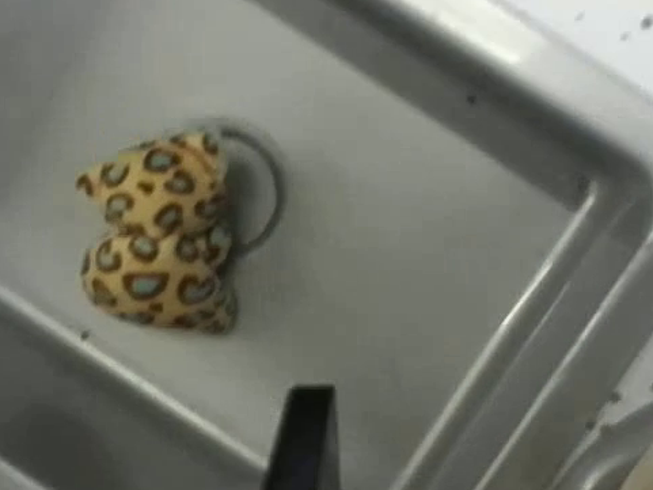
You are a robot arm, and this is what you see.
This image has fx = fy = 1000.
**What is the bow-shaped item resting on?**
It is resting in a smooth grey tray or basin with raised edges.

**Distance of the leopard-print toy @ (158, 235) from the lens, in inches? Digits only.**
12.3

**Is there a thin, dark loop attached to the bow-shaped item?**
Yes, there is.

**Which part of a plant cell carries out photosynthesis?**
Photosynthesis takes place in the chloroplasts.

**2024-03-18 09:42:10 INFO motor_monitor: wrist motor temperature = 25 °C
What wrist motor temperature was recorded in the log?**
The log recorded a wrist motor temperature of 25 °C.

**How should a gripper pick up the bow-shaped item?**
Pinch it gently around its narrow middle and lift it without pulling hard on any part.

